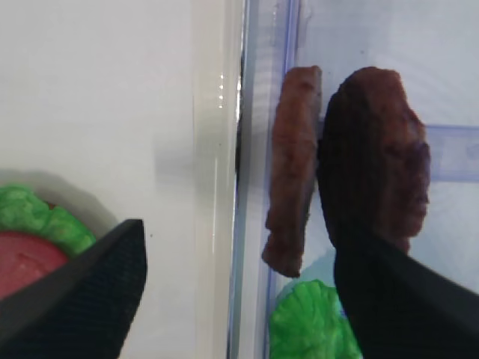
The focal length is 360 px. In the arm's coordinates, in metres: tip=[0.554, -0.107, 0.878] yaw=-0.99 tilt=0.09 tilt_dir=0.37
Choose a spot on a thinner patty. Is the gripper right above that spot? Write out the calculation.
Thinner patty: at (296, 172)
Going straight down, the gripper lands at: (236, 163)
Error right in the picture ≈ 0.019 m
Error up in the picture ≈ 0.022 m, ignoring height (the point only appears below the landing spot because of the viewpoint)
Picture right, in the arm's axes = (cos(yaw), sin(yaw)) = (cos(-0.99), sin(-0.99)) = (0.549, -0.836)
Picture up, in the arm's axes = (-sin(yaw), cos(yaw)) = (0.836, 0.549)
Move = error right · picture right + error up · picture up = 0.019 · (0.549, -0.836) + 0.022 · (0.836, 0.549) = (0.029, -0.004) m
New position = tip + move = (0.554, -0.107) + (0.029, -0.004) = (0.583, -0.111) m
Length of the move = √(0.029² + (-0.004)²) = 0.029 m
Lined up (within 0.02 m)? 0.029 ≥ 0.02, so no
